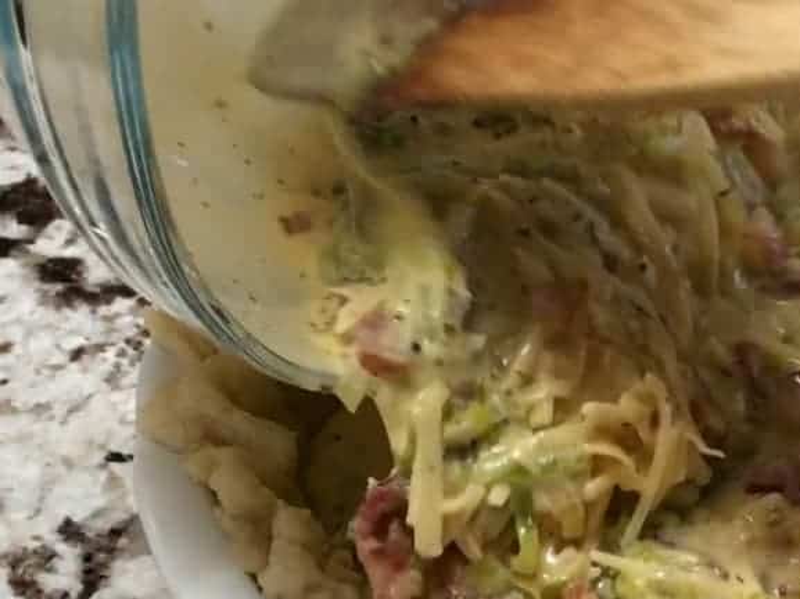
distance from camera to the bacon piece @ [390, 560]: 48.4 cm.
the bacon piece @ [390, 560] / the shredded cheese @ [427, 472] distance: 2.1 cm.
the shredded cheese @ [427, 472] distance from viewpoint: 47.8 cm.
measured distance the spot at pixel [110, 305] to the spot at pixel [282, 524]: 15.1 cm.
